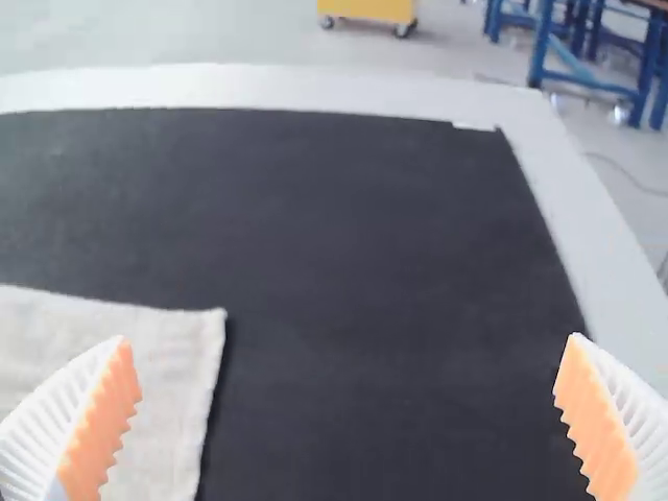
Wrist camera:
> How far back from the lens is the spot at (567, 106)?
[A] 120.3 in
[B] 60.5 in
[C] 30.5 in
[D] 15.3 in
A
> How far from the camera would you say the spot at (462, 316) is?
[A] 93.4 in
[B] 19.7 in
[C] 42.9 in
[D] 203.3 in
B
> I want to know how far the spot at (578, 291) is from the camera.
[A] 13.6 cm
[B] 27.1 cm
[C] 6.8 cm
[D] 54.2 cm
D
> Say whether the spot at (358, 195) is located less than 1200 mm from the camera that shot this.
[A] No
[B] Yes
B
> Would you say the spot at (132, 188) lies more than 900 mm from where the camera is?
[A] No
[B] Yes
A
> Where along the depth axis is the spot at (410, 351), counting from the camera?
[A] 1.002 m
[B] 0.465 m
B
